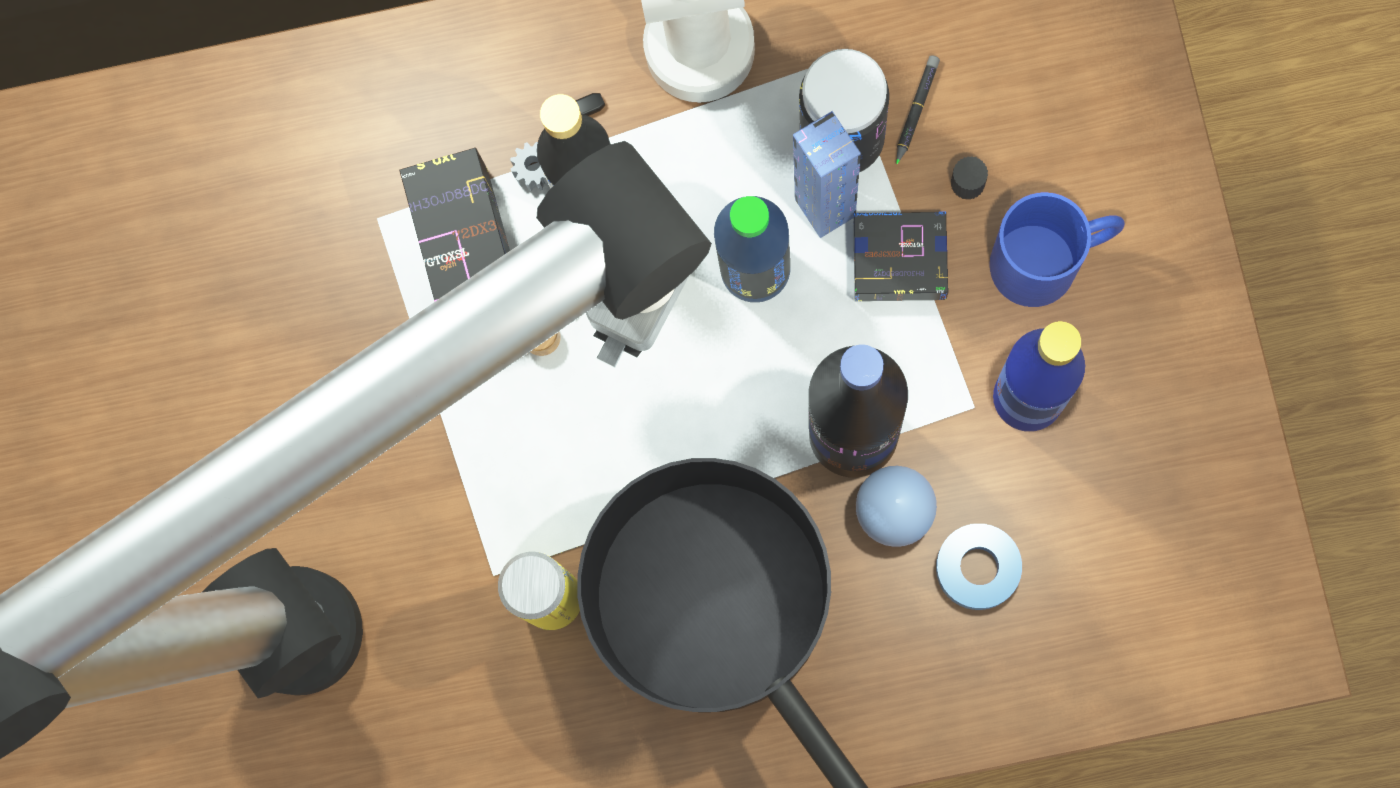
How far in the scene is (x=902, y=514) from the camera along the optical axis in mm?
1687

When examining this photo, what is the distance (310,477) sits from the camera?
1296mm

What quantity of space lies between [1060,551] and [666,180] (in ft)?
1.523

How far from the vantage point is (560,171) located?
1660 millimetres

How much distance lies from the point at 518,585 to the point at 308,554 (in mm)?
243

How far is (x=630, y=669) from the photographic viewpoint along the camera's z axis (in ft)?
5.691

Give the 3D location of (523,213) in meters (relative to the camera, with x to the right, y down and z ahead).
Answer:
(-0.154, -0.157, 1.814)

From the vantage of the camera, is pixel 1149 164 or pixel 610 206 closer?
pixel 610 206

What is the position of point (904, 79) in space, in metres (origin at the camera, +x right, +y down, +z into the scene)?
(0.179, -0.275, 1.820)

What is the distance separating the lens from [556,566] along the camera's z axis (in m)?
1.627

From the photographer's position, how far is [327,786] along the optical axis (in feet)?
5.698

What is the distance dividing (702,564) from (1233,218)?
109.8 centimetres

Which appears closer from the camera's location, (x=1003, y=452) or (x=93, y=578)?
(x=93, y=578)

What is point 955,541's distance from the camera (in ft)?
5.664

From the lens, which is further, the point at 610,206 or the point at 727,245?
the point at 727,245

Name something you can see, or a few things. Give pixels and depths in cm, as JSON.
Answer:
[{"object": "mug", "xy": [1044, 247], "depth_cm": 178.2}, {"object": "can", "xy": [539, 590], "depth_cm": 162.2}]

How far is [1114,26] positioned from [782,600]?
579mm

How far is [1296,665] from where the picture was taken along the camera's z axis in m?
1.712
